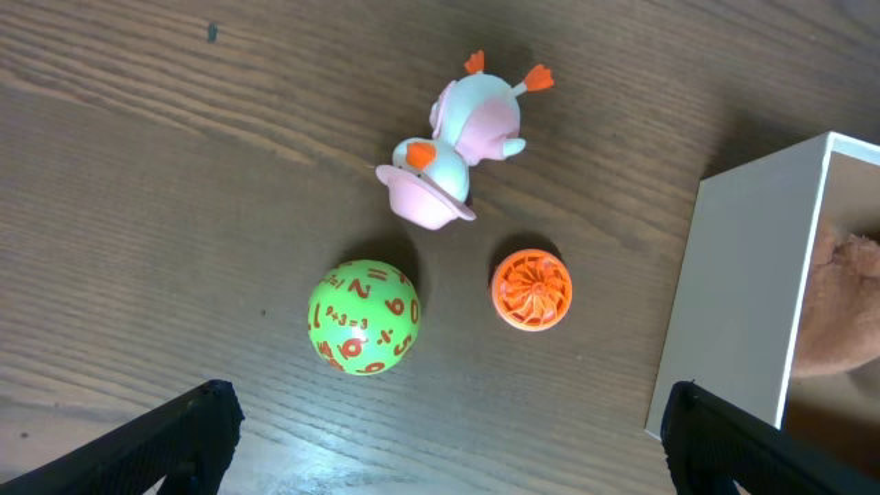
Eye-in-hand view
Seen from the camera, does reaching the green numbered ball from its right put the hand between the brown plush and the green numbered ball? -> yes
From the camera's view, would pushing the brown plush on its right side make it slide toward the green numbered ball? -> yes
If a horizontal line sweeps up the photo from its bottom edge, which would it touch first, the green numbered ball or the pink duck toy? -> the green numbered ball
